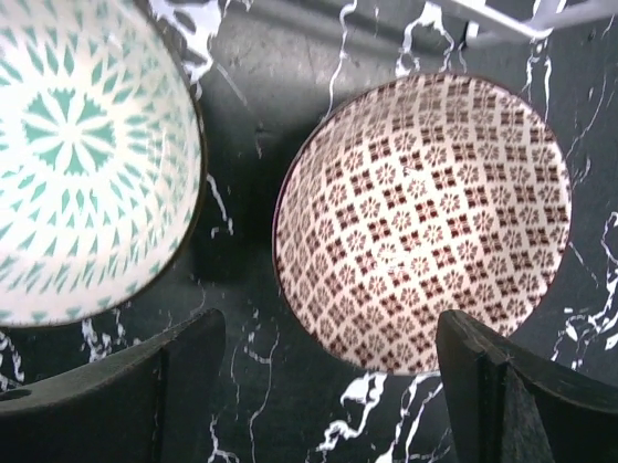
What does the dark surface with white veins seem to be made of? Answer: It seems to be made of marble or a marble-look material.
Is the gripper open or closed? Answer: The gripper is open, with its two dark fingers spread apart.
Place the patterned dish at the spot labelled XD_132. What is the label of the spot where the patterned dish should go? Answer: The patterned dish should go at the spot labelled XD_132.
Left or right of the gripper: the green bowl at (77, 155)? Answer: Left
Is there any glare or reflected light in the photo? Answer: Yes, some bright reflections on shiny surfaces.
Would the hand remain short of the green bowl at (77, 155) following a 2 inches forward move along its axis? Yes or no? Answer: Yes
